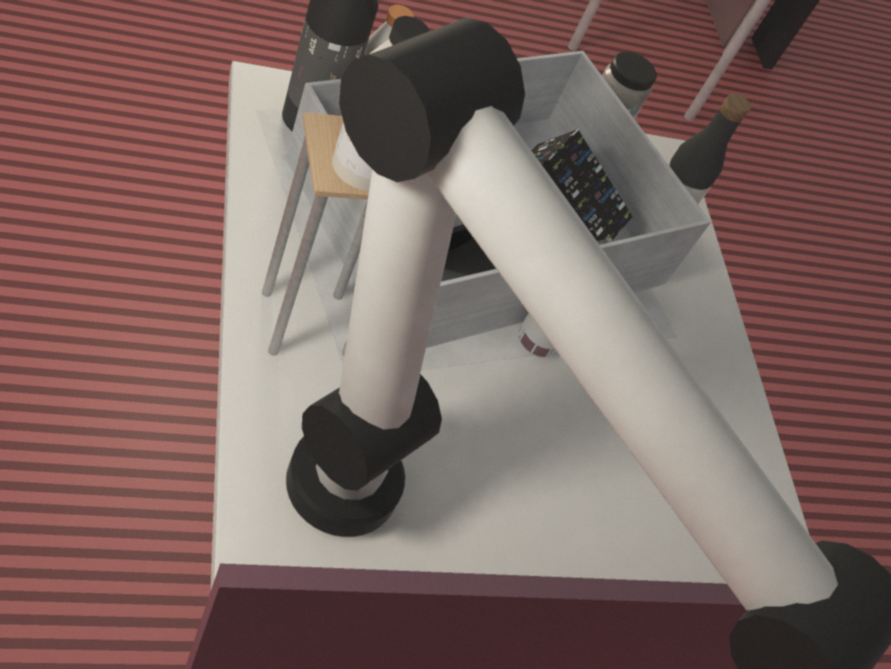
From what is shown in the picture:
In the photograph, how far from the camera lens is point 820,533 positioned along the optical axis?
227.8cm

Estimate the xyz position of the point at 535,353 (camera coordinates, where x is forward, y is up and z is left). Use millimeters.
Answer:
(1228, -21, -102)

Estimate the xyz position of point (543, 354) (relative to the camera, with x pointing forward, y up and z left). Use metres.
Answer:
(1.228, -0.023, -0.111)

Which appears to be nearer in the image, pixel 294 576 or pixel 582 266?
pixel 582 266

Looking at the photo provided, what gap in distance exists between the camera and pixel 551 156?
1.246 m

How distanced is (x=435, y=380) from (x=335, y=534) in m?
0.226

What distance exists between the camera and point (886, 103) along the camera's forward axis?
3.372m

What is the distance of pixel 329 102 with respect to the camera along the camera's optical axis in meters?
1.247

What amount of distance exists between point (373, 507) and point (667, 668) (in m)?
0.363

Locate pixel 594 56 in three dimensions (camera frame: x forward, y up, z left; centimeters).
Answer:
(304.5, 78.4, -42.1)

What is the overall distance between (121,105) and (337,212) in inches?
53.83

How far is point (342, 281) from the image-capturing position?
117.3 cm

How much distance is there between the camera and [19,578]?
1724 mm

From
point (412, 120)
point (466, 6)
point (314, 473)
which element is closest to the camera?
point (412, 120)

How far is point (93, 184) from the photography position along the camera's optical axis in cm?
223.6

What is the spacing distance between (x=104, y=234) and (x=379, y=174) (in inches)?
62.07

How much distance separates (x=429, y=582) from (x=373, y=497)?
0.143 m

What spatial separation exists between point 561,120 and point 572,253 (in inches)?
31.50

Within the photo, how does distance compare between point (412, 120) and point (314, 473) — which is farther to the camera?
point (314, 473)

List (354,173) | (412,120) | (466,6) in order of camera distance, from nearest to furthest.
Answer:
(412,120), (354,173), (466,6)

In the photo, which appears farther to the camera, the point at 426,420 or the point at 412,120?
the point at 426,420

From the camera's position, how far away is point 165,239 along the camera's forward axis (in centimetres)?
220.9

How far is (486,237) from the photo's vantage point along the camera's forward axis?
28.31 inches
